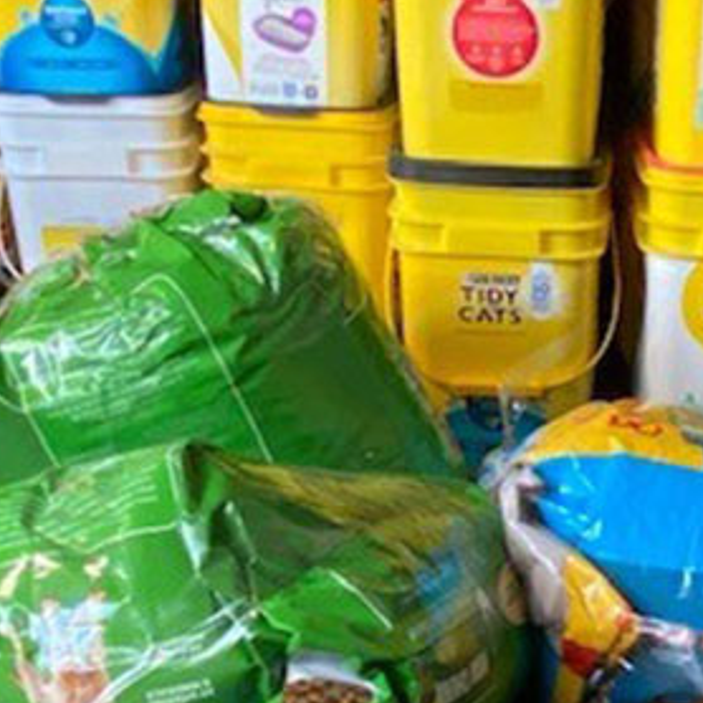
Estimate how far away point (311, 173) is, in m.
2.17
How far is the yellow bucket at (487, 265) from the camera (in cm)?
209.2
